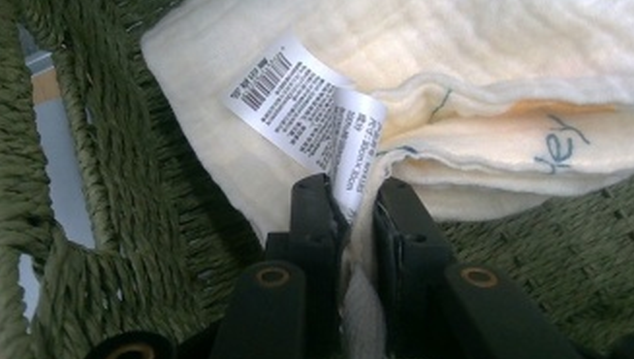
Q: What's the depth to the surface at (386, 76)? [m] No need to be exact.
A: 0.12 m
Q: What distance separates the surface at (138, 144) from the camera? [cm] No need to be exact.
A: 18 cm
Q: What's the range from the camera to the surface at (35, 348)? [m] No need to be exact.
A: 0.08 m
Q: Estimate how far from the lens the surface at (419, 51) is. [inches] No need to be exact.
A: 5 in
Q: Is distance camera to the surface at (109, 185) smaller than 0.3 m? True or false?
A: true
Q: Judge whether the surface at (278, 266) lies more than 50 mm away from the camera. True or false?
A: true
